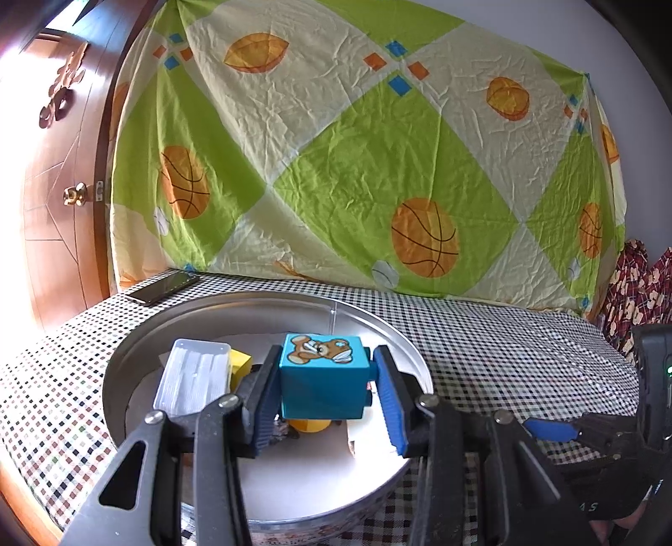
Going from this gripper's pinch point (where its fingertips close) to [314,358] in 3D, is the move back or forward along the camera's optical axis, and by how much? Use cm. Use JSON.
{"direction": "back", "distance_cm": 2.3}

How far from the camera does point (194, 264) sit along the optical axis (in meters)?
0.510

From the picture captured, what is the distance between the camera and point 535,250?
0.463 m

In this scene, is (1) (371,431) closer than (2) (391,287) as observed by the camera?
Yes

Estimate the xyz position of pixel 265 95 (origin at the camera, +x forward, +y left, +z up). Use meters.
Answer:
(0.387, 0.123, 0.374)

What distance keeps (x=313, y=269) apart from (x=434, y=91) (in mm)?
461

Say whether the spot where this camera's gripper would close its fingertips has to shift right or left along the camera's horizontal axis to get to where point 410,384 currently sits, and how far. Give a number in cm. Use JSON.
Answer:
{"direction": "right", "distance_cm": 3.1}

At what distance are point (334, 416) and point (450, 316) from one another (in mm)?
417

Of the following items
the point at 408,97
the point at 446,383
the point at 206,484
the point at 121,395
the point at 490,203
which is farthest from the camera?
the point at 490,203

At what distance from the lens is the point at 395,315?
44.3 centimetres

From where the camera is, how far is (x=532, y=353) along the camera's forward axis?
1.073 ft

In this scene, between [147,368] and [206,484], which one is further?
[147,368]

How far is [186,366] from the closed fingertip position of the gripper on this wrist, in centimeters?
12.4

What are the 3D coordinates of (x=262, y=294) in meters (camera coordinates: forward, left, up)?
(0.311, 0.082, -0.009)

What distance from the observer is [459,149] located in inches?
16.10

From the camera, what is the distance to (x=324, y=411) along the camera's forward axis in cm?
10.9

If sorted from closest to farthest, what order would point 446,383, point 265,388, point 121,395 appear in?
point 265,388 < point 121,395 < point 446,383

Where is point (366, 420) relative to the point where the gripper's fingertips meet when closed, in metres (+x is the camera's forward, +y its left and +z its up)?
(0.045, -0.029, -0.066)

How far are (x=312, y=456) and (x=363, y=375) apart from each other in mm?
113

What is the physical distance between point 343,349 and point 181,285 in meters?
0.440

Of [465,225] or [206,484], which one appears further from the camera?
[465,225]

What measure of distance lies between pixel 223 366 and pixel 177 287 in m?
0.325

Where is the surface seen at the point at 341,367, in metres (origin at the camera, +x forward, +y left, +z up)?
(0.102, -0.005, -0.033)

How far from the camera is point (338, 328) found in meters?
0.312

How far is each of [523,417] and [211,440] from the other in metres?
0.310

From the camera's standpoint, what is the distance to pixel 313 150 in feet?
1.405

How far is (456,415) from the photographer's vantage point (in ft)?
0.219
